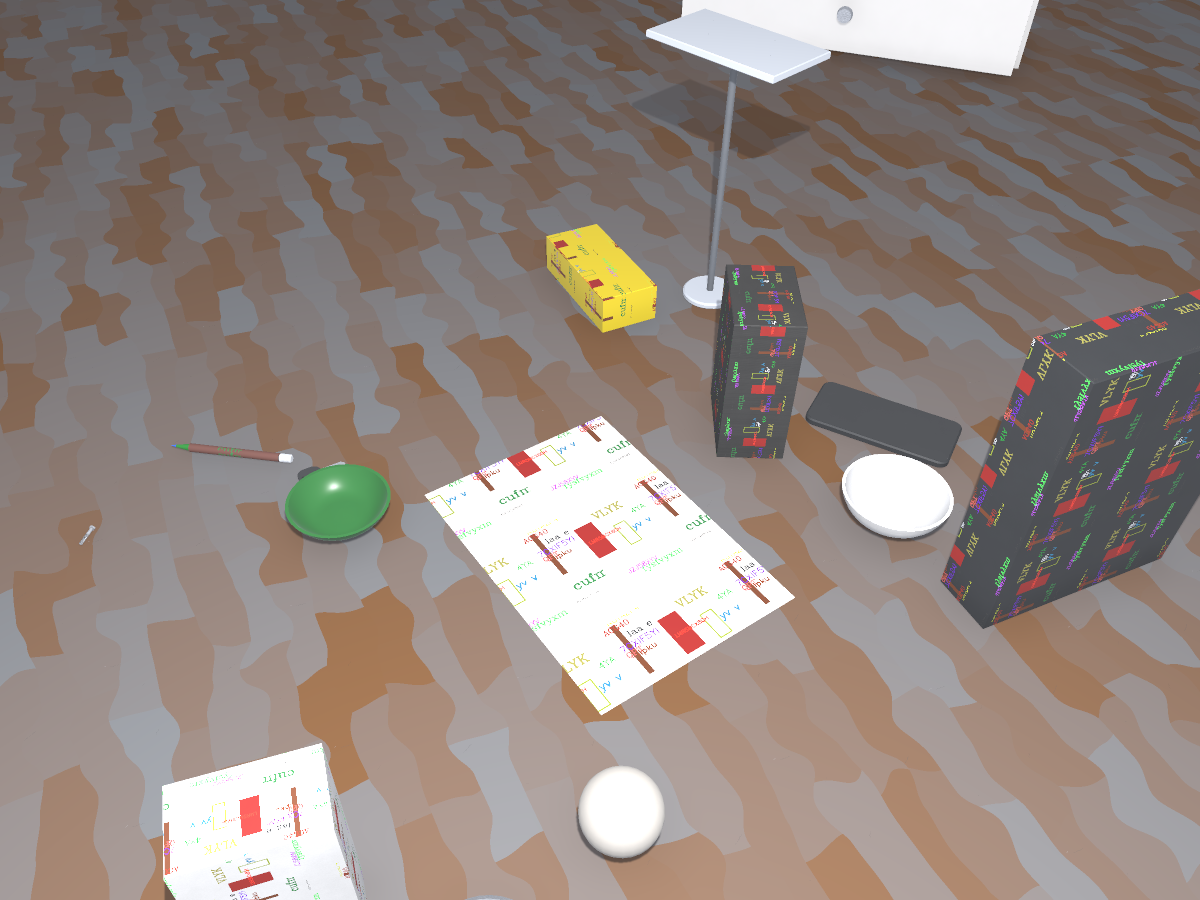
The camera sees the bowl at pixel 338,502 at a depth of 95.0 cm.
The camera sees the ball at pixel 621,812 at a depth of 66.8 cm.
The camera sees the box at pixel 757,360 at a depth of 92.7 cm.
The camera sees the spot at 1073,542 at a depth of 82.0 cm.
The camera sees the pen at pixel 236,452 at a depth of 99.3 cm.
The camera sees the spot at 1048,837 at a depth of 72.0 cm.
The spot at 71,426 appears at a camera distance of 102.9 cm.
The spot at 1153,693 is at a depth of 81.3 cm.
